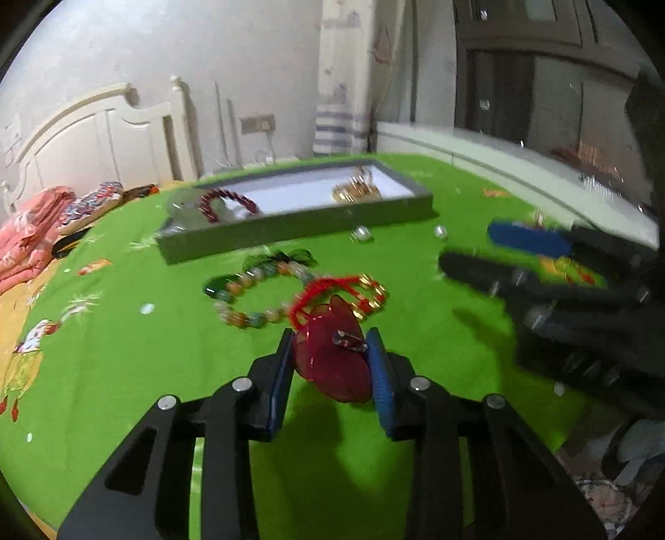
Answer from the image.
Query: Estimate the extra distance from the camera to the spot at pixel <371, 173> compared with the spot at pixel <127, 339>.
A: 96 millimeters
B: 243 millimeters
C: 153 millimeters
Result: B
Query: How do the spot at pixel <503, 94> and the spot at pixel <502, 165> compare, which is closer to the camera?
A: the spot at pixel <502, 165>
B: the spot at pixel <503, 94>
Result: A
Query: Which is farther out, the spot at pixel <134, 379> or the spot at pixel <347, 235>?
A: the spot at pixel <347, 235>
B: the spot at pixel <134, 379>
Result: A
Query: Please estimate how far the spot at pixel <371, 173> lies from the spot at pixel <134, 379>.
A: 403 millimeters
B: 255 millimeters
C: 161 millimeters
D: 637 millimeters
Result: A
Query: In the actual world, the spot at pixel <290, 319> is how far from the spot at pixel <347, 235>?
A: 124 millimeters
B: 60 millimeters
C: 258 millimeters
Result: A
